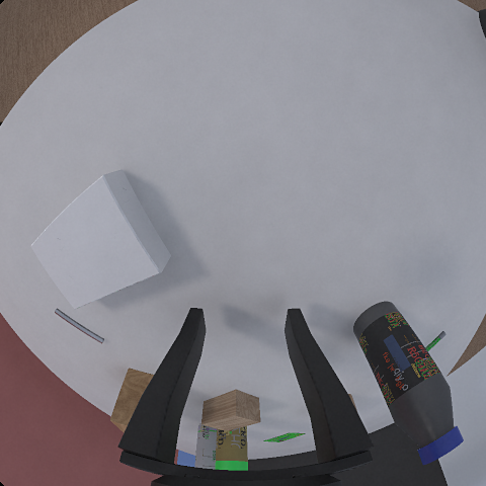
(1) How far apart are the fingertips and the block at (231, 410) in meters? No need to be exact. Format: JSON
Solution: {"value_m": 0.14}
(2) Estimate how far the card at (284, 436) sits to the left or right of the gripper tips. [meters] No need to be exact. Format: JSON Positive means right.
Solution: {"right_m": 0.08}
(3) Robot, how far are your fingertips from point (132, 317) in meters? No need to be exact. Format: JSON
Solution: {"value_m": 0.10}
